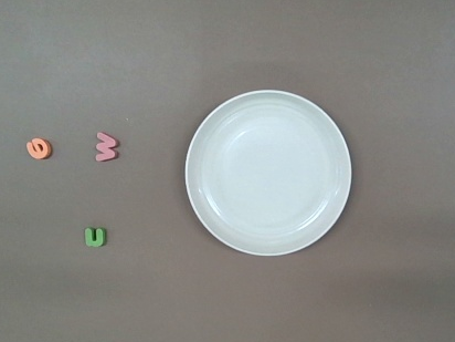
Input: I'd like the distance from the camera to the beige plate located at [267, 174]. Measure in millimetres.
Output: 529 millimetres
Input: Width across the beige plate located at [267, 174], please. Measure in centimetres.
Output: 19.9 centimetres
